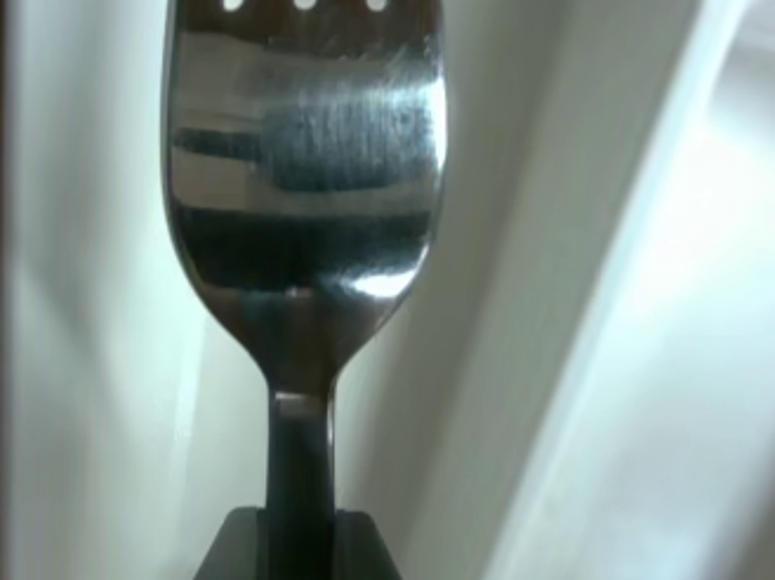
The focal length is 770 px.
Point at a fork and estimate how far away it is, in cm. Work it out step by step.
Location: (302, 88)
Opposite edges: (184, 267), (420, 267)
Span in pixels = 420 - 184 = 236 px
True span ≈ 2.4 cm
Depth = focal length * true span / span in pixels = 770 * 2.4 / 236 = 7.8 cm
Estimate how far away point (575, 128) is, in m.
0.159
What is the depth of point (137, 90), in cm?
16.1
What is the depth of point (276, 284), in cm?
7.8
